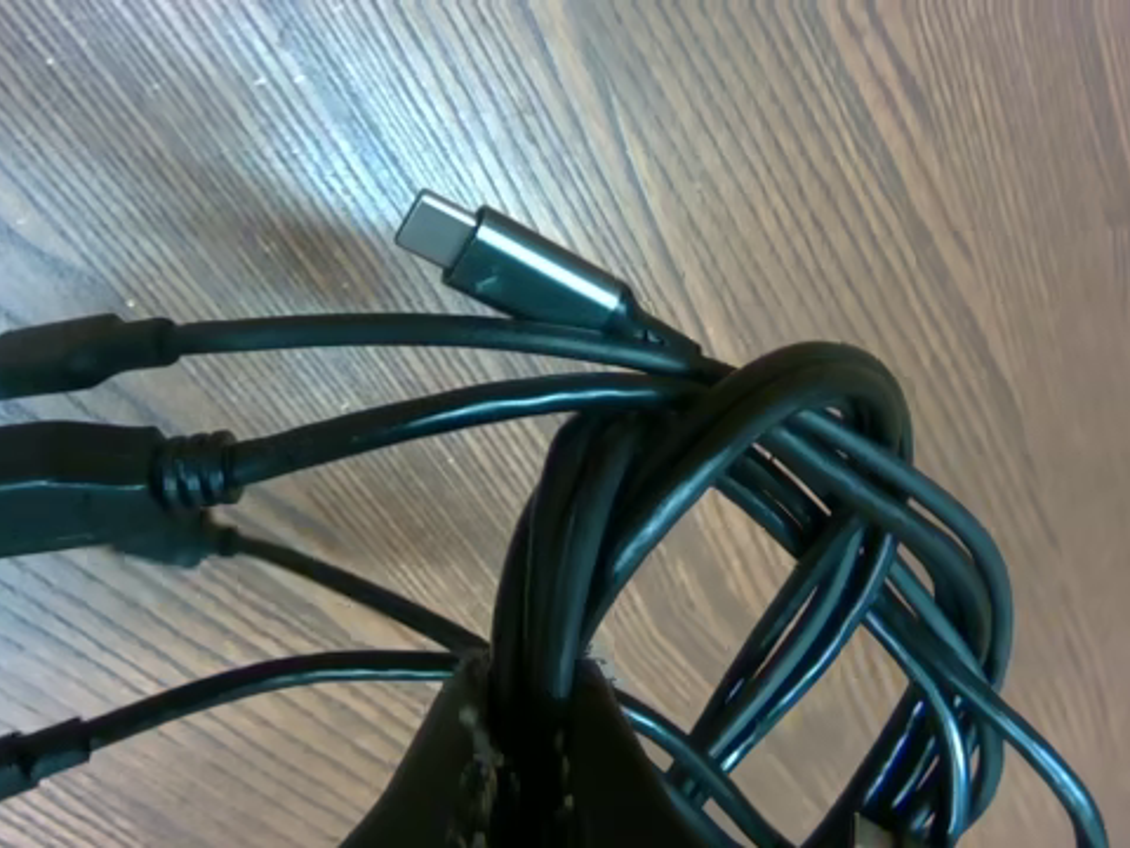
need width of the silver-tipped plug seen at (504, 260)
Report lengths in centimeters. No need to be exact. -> Approx. 1 cm
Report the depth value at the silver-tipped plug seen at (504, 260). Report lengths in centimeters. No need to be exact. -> Approx. 10 cm
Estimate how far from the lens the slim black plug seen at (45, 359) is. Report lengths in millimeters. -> Approx. 106 mm
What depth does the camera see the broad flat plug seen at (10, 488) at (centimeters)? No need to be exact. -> Approx. 10 cm
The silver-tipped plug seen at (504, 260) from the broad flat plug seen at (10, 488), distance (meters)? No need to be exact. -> Approx. 0.07 m
